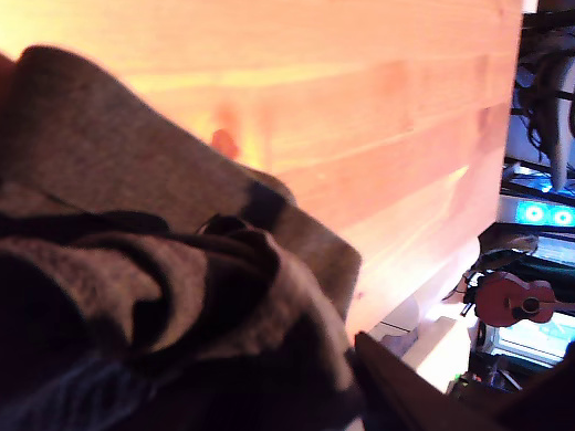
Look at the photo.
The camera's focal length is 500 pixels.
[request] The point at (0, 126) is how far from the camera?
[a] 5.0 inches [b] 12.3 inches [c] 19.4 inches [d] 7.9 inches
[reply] a
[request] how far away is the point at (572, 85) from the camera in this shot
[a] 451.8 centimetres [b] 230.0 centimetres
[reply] b
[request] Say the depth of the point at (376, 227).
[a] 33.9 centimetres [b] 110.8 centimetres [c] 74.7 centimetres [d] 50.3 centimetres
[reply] a
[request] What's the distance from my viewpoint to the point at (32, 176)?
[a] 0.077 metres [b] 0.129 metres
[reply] b
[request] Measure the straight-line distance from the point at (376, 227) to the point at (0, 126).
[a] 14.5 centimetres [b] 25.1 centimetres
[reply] b
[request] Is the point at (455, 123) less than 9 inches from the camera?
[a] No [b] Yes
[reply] a
